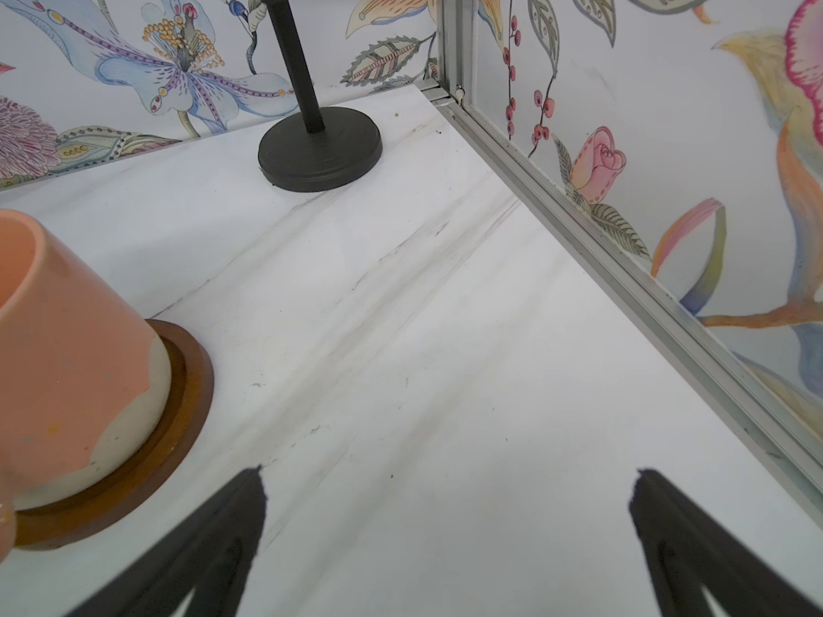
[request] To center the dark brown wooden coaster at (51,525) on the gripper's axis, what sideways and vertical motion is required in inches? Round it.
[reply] left by 7 / down by 3
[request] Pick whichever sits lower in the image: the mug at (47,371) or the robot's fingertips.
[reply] the robot's fingertips
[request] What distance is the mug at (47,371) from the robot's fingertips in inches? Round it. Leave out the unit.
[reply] 6
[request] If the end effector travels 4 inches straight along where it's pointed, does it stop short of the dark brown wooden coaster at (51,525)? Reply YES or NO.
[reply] NO
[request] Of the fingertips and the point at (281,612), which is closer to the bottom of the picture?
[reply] the point at (281,612)
